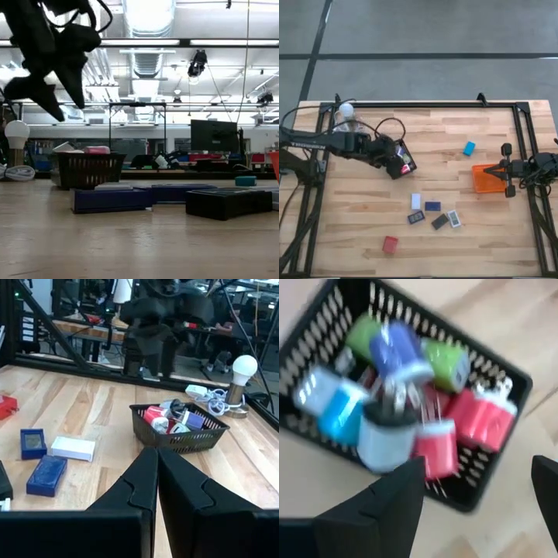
Looking at this photo, what's the depth of the surface at (346, 389)? Roughly is fine. -> about 17 centimeters
how far away is the surface at (316, 297) from the camera in this shot
Roughly is fine. -> about 16 centimeters
How far from the camera would you say the surface at (535, 450) is? Roughly is fine. -> about 24 centimeters
I'm trying to figure out how much farther back the surface at (536, 340) is than the surface at (476, 347). Any idea? Roughly is fine. -> about 7 centimeters
What's the z-distance of the surface at (508, 472) from the camera? Roughly is fine. -> about 23 centimeters
i need the depth for the surface at (440, 308)
Roughly is fine. -> about 23 centimeters
